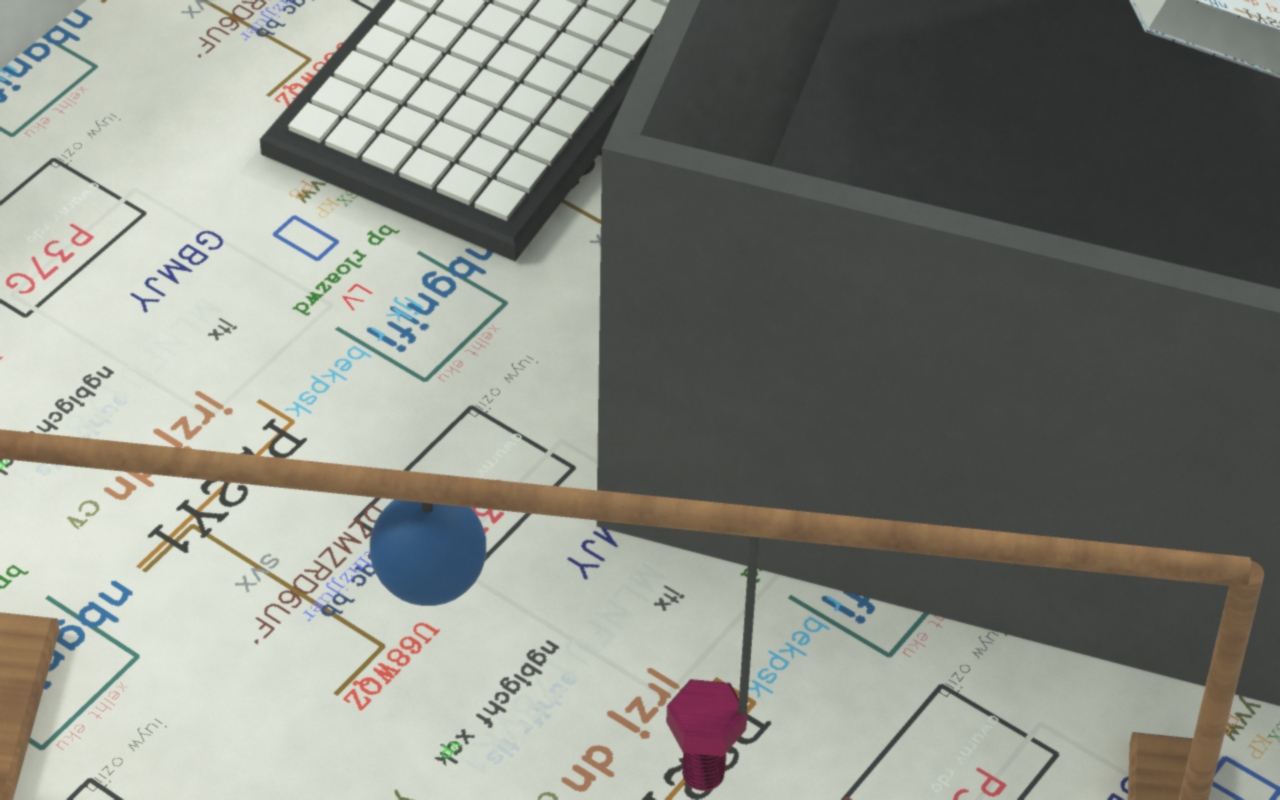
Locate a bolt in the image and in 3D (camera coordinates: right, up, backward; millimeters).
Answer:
(705, 730), at (23, -116, -1264)

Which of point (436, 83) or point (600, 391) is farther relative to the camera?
point (436, 83)

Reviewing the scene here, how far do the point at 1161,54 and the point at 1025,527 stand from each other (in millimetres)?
347

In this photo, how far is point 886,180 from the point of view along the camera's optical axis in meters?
1.586

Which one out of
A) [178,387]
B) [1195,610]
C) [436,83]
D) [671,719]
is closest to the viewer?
[671,719]

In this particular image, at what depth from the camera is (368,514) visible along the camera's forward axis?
1464 millimetres

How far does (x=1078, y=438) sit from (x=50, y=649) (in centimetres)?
41.0

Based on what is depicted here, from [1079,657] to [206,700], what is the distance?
0.344 m

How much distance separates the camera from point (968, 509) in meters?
1.379

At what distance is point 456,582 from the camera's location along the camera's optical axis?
1.205 metres

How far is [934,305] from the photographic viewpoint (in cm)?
130.0

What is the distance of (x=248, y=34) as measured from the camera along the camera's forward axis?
5.391 feet

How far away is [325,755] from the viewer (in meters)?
1.387

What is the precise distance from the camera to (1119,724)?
4.603ft

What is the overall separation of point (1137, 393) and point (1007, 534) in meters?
0.142

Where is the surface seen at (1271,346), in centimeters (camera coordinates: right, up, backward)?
(22.2, 1.9, -126.2)

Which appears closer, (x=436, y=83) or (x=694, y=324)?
(x=694, y=324)

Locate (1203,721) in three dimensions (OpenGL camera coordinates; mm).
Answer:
(194, -111, -1237)
